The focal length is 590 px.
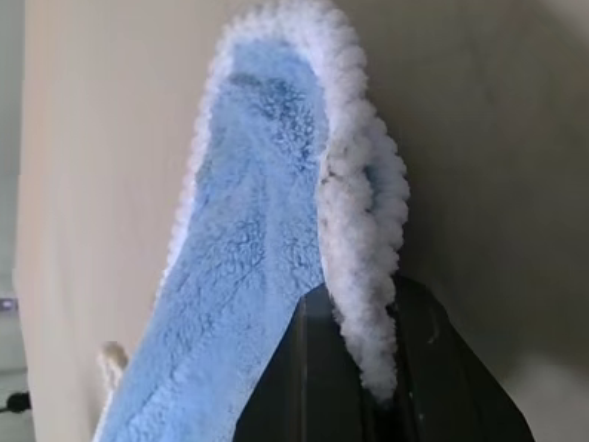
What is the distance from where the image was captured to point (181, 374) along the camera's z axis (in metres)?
0.156

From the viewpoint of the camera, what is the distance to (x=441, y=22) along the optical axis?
0.307ft

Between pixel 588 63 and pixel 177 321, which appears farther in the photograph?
pixel 177 321

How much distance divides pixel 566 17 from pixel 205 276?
3.88 inches

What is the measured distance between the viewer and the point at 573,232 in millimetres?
78

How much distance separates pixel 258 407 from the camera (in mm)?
63

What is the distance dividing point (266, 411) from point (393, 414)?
1.4 centimetres

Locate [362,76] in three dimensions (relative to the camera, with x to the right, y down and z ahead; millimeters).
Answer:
(11, -23, 94)

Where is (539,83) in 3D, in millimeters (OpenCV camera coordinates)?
(34, -19, 80)

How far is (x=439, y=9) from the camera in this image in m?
0.094

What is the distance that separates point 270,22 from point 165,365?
96 mm

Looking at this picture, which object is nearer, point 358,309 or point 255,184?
point 358,309

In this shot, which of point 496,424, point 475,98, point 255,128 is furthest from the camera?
point 255,128

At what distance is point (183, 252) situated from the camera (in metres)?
0.151

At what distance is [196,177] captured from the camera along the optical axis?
15.0 cm

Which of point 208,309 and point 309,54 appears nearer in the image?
point 309,54

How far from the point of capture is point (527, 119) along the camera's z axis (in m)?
0.082

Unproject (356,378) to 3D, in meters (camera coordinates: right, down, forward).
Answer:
(0.007, 0.018, 0.065)

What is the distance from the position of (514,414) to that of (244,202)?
85 millimetres

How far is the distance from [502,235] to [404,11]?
0.042 m

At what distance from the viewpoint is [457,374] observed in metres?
0.064

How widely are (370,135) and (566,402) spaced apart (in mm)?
48

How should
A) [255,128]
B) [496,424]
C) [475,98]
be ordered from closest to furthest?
[496,424], [475,98], [255,128]
